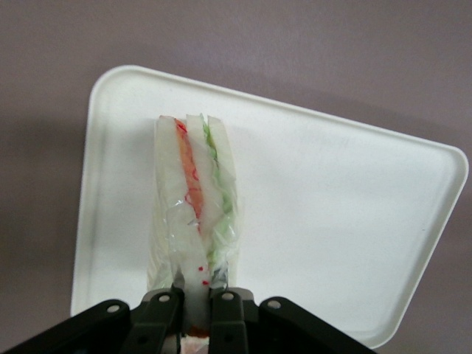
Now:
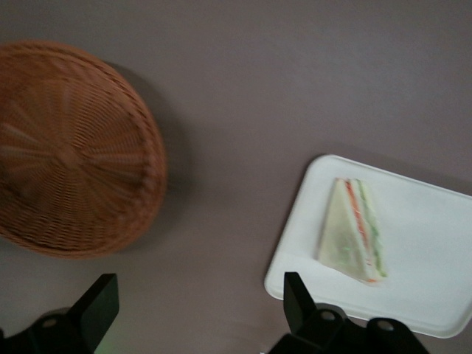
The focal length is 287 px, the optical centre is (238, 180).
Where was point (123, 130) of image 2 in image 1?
out of view
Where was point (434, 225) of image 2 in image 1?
[335, 182]
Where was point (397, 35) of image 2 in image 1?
out of view
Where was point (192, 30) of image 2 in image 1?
out of view
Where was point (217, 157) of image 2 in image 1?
out of view
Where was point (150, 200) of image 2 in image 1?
out of view
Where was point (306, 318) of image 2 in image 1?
on the gripper
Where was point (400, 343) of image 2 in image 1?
on the gripper
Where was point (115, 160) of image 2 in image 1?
out of view
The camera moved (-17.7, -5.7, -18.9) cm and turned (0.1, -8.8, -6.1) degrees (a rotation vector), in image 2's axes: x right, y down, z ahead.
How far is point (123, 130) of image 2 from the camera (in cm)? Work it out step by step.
Match in image 1: out of view, so can't triangulate
Depth by eye ~ 40.4 cm
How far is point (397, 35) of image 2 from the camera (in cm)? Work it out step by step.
Match in image 1: out of view, so can't triangulate
Depth by eye ~ 37.9 cm
